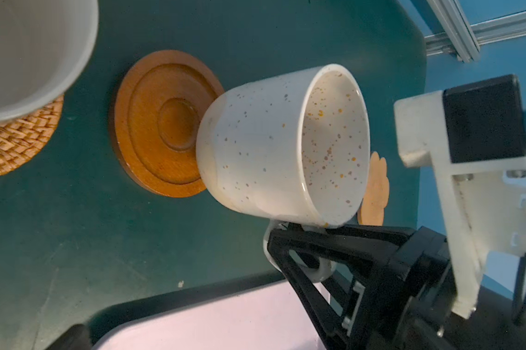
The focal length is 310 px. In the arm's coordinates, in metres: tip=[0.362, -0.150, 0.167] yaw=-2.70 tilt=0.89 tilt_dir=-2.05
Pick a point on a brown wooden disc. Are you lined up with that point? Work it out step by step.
Brown wooden disc: pixel (170, 86)
Where the gripper would land, going straight down: (76, 246)
Offset right in the picture ≈ 0.061 m
Offset up in the picture ≈ 0.105 m
Picture right, in the arm's axes = (cos(yaw), sin(yaw)) = (cos(-2.70), sin(-2.70)) = (-0.904, -0.427)
Picture up, in the arm's axes = (-sin(yaw), cos(yaw)) = (0.427, -0.904)
Move = offset right × picture right + offset up × picture up = 0.061 × (-0.904, -0.427) + 0.105 × (0.427, -0.904) = (-0.010, -0.121) m
Target = tip + move = (0.362, -0.150) + (-0.010, -0.121) = (0.352, -0.271) m
Length of the move = √((-0.010)² + (-0.121)²) = 0.121 m
Lined up (within 0.02 m)? 0.121 ≥ 0.02, so no
